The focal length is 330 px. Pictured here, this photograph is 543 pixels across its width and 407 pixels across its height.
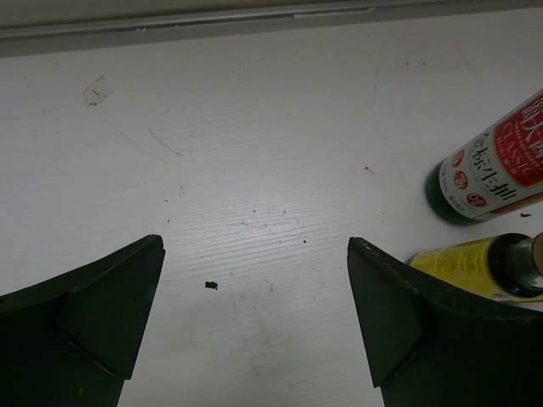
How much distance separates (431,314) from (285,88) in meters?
0.293

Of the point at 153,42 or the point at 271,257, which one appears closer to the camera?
the point at 271,257

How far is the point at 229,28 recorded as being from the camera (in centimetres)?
35.1

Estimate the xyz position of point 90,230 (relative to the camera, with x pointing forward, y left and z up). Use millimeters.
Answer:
(278, 146, -20)

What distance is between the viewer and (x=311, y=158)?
1.017 ft

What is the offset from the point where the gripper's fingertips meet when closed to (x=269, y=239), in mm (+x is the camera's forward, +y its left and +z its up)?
(136, -9, -11)

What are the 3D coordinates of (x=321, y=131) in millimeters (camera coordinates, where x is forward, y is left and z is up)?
(319, -55, 72)

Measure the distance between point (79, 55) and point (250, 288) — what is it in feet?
0.925

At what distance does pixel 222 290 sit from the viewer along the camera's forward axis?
27.1 centimetres

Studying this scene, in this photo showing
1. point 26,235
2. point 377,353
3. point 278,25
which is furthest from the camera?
point 278,25

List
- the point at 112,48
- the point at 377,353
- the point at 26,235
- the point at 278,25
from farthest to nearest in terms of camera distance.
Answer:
the point at 278,25 > the point at 112,48 > the point at 26,235 > the point at 377,353

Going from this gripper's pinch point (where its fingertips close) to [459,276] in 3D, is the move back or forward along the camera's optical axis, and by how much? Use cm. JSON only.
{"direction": "forward", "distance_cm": 6.0}

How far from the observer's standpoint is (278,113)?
0.322 m

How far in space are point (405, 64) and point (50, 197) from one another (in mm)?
367

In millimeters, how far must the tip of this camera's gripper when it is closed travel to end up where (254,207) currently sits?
144

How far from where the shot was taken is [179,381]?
0.819ft

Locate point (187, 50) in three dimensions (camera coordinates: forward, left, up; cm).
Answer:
(33.6, 7.9, 15.9)

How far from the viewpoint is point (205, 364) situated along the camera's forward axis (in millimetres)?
254

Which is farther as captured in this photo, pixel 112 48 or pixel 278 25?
pixel 278 25

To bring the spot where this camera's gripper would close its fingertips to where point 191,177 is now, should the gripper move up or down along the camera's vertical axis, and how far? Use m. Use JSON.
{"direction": "up", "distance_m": 0.043}

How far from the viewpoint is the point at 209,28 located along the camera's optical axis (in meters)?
0.350

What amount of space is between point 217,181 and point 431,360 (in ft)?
0.799

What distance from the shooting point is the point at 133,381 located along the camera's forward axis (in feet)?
0.812

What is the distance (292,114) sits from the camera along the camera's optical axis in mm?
322

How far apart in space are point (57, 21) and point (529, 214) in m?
0.511

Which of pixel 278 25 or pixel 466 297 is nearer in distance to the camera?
pixel 466 297

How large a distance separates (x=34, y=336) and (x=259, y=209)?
0.229m
